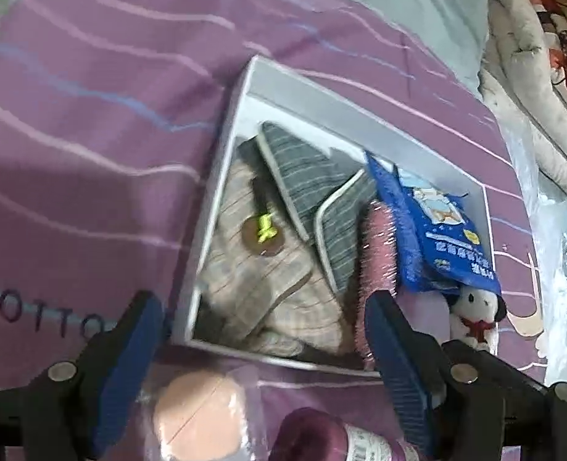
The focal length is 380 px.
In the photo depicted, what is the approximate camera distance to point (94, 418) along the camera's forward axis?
6.3 cm

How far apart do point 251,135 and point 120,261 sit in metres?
0.109

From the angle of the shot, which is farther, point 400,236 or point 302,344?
point 400,236

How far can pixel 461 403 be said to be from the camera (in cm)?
7.0

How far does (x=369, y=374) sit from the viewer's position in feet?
0.688

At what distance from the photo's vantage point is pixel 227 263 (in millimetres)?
180

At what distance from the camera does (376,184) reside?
24.9 centimetres

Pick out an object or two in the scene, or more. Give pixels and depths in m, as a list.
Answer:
- bagged peach puff (204, 424): 0.174 m
- purple striped bedspread (93, 116): 0.182 m

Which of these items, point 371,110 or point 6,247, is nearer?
point 6,247

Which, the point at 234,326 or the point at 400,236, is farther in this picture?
the point at 400,236

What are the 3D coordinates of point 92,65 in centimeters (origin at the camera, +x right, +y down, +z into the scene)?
(-11.2, -9.6, 18.7)

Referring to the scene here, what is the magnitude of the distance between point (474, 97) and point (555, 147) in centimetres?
51.9

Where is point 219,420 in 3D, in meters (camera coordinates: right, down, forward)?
(-0.032, 0.100, 0.180)

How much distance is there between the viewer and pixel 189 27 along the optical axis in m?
0.225

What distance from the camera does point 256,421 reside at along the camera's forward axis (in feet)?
0.640

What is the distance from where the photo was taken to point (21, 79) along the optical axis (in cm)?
15.6

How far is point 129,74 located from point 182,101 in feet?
0.124

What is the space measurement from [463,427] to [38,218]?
0.177 m
